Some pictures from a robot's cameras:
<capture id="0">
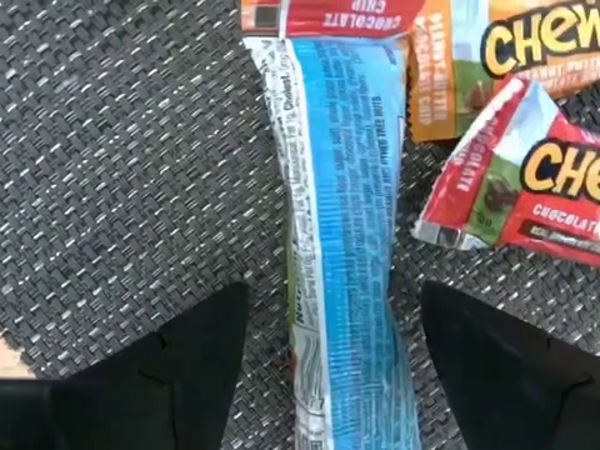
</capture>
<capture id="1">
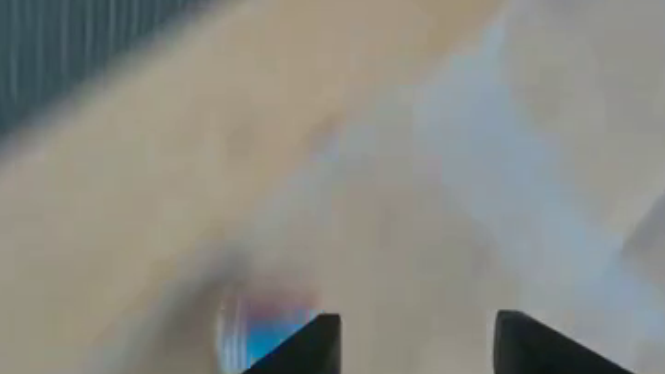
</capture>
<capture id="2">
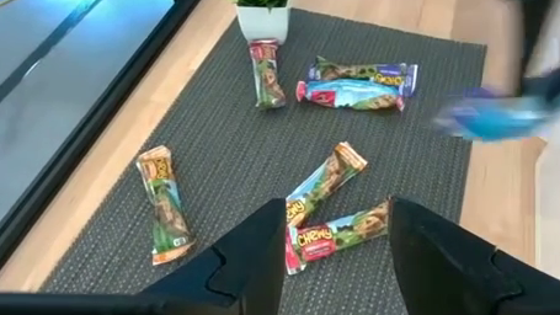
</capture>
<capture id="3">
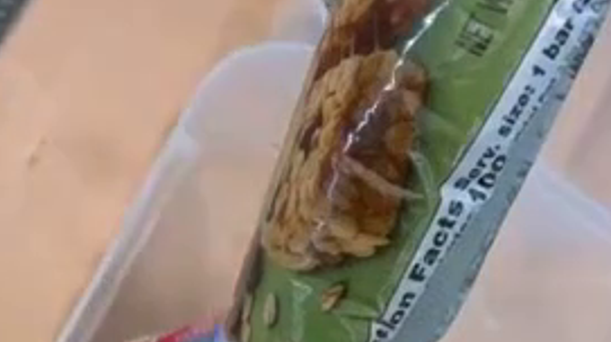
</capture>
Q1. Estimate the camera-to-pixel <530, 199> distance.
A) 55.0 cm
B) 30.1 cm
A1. B)

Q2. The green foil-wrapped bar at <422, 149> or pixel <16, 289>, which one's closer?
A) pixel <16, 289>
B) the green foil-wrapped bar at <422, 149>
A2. B)

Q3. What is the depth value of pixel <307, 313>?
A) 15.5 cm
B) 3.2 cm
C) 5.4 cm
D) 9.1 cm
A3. D)

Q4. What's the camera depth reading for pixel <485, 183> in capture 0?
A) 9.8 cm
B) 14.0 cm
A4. A)

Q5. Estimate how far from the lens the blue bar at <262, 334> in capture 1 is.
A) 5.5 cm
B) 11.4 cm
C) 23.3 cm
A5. C)

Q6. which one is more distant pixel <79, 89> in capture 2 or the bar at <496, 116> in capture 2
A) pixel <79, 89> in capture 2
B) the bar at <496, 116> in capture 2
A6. A)

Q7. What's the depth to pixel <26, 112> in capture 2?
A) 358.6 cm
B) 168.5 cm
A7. B)

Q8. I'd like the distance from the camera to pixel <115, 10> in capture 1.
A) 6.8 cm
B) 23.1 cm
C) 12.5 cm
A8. B)

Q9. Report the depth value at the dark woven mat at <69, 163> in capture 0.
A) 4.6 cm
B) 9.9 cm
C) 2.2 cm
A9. B)

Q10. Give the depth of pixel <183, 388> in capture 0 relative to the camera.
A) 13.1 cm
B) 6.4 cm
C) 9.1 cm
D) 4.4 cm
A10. B)

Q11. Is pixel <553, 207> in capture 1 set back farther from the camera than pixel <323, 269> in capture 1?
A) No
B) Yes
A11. B)

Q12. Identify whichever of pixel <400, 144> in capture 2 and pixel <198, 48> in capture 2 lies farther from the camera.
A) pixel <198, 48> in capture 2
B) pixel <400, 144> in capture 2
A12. A)

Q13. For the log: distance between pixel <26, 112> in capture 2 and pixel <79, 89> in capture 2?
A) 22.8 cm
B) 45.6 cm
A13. A)

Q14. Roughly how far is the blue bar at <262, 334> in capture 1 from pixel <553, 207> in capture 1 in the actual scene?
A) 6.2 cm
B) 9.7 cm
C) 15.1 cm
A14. C)

